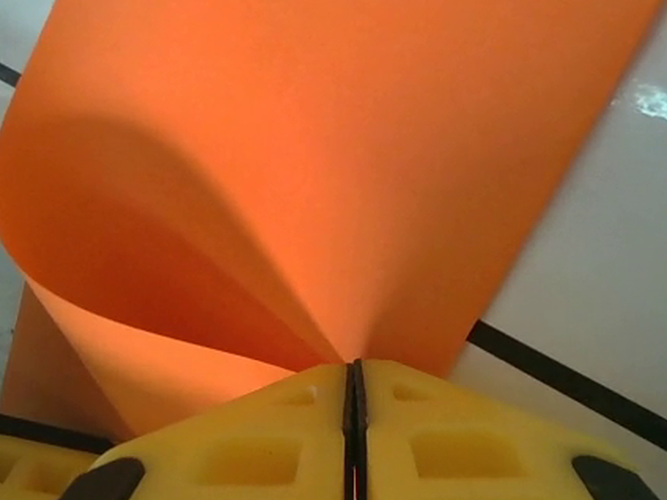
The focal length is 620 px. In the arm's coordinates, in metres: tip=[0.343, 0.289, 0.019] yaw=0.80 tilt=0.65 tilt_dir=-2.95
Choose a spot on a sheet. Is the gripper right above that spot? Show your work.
Sheet: at (375, 49)
Spot straight below the gripper: (372, 381)
Offset right in the image ≈ 0.003 m
Offset up in the image ≈ 0.052 m
Image right, in the arm's axes = (cos(yaw), sin(yaw)) = (cos(0.80), sin(0.80)) = (0.697, 0.717)
Image up, in the arm's axes = (-sin(yaw), cos(yaw)) = (-0.717, 0.697)
Move = offset right × image right + offset up × image up = 0.003 × (0.697, 0.717) + 0.052 × (-0.717, 0.697) = (-0.035, 0.038) m
Target = tip + move = (0.343, 0.289) + (-0.035, 0.038) = (0.308, 0.327) m
Length of the move = √((-0.035)² + 0.038²) = 0.052 m
Lined up (within 0.02 m)? 0.052 ≥ 0.02, so no
